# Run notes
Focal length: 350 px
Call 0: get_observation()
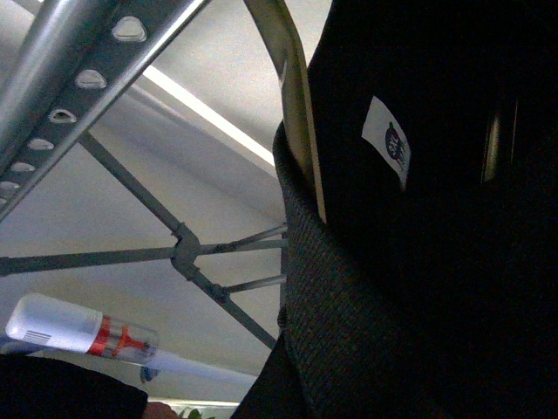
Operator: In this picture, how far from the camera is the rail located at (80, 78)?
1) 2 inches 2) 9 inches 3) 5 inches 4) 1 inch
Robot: 2
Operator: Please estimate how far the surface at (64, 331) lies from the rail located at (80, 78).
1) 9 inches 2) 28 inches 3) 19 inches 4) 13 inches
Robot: 2
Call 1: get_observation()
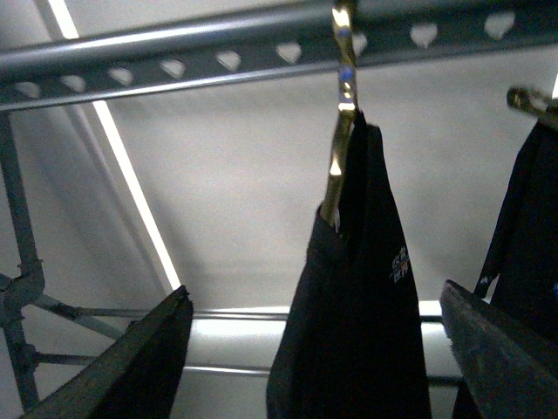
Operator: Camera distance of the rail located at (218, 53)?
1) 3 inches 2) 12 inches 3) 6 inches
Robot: 2
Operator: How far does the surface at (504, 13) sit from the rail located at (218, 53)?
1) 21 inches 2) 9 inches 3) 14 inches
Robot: 2
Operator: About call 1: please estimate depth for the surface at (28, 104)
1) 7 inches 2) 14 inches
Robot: 2
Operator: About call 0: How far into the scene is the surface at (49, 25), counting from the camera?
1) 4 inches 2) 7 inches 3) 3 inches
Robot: 2
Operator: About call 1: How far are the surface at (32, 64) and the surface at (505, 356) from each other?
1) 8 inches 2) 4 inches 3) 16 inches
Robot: 3
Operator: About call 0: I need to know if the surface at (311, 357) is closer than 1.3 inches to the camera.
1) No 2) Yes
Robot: 1
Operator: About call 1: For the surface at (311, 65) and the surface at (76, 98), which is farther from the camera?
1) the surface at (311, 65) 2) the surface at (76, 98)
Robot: 2
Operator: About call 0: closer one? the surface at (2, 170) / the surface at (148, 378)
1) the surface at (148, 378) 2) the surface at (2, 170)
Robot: 2
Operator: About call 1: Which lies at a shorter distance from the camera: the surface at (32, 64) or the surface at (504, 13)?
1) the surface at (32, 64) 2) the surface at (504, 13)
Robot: 2
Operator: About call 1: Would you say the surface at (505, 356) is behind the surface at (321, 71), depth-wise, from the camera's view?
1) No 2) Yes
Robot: 1
